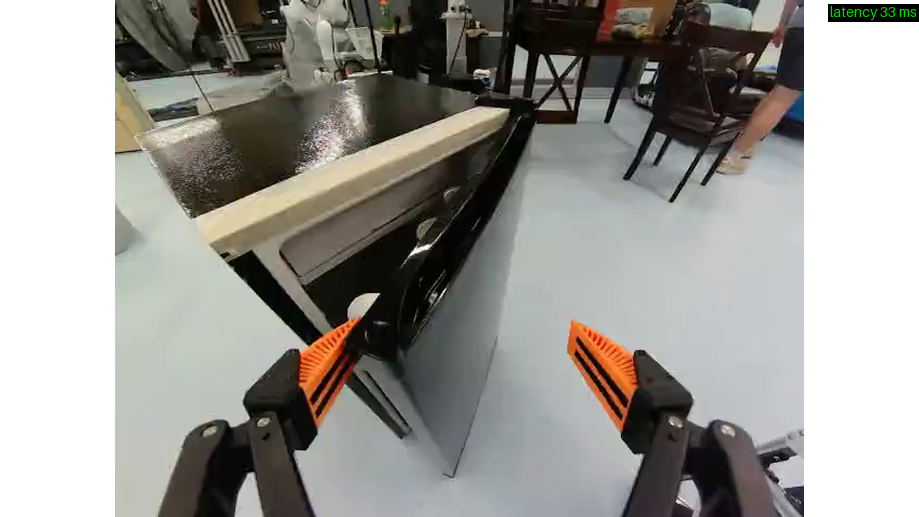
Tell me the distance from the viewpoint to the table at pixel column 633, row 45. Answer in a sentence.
I'd estimate 1.67 meters.
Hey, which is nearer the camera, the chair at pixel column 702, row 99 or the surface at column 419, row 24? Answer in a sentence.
It looks like the chair at pixel column 702, row 99 is nearer.
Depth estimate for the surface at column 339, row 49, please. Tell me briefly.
1.94 meters, roughly.
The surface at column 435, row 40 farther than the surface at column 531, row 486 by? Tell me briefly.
by 1.37 meters
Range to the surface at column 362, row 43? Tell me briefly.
Maybe 1.95 meters.
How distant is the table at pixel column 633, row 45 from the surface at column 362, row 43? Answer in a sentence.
They're about 1.96 meters apart.
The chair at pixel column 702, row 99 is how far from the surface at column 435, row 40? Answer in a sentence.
The distance is about 1.93 meters.
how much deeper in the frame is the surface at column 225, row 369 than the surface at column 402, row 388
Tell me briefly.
0.67 meters, approximately.
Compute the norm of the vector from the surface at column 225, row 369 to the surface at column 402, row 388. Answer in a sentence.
My estimate is 1.07 meters.
